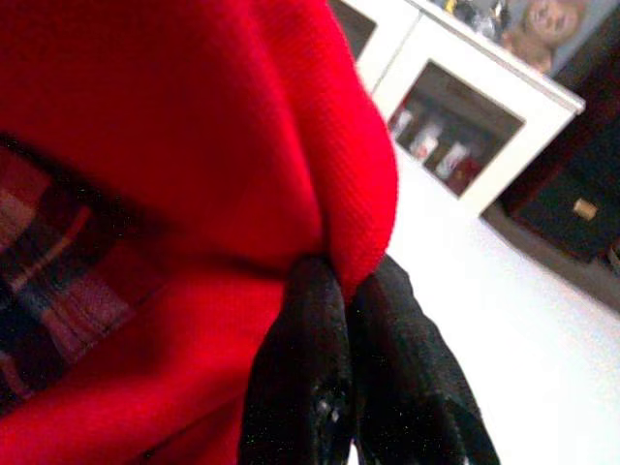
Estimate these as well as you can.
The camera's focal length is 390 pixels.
Q1. Judging by depth only, is the point at column 404, row 103 nearer to the viewer than the point at column 257, row 284? Answer yes or no.
A1. no

Q2. Judging by depth only, is the point at column 444, row 33 nearer to the viewer than the point at column 369, row 225? Answer yes or no.
A2. no

Q3. Judging by depth only, is the point at column 447, row 255 nearer to the viewer than the point at column 260, row 129? Answer yes or no.
A3. no

Q4. Quick one: depth of the point at column 501, row 53? I need it in cm.
A4. 77.4 centimeters

